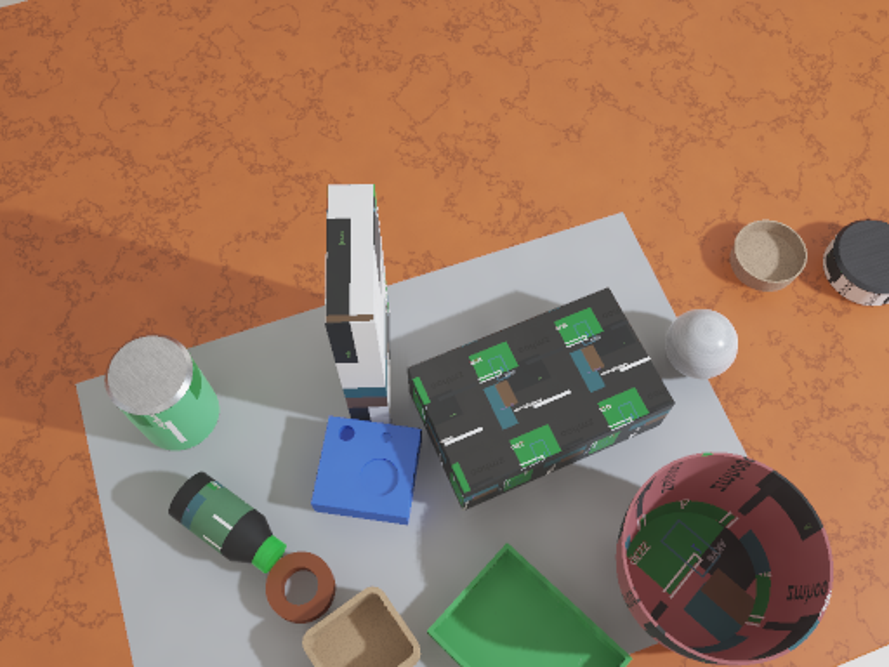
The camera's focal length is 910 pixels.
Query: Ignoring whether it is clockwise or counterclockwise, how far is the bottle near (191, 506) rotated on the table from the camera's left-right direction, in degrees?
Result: about 35 deg
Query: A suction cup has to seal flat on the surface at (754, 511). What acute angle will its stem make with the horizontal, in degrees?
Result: about 12 deg
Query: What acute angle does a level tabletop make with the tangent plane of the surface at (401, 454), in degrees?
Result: about 1 deg
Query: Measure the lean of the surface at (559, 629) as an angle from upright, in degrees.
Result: about 90 deg
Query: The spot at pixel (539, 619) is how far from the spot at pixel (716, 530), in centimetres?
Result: about 18.0 centimetres
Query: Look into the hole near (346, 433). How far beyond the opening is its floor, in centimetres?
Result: about 1.0 centimetres
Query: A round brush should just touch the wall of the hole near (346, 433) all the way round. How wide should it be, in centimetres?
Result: about 1.5 centimetres
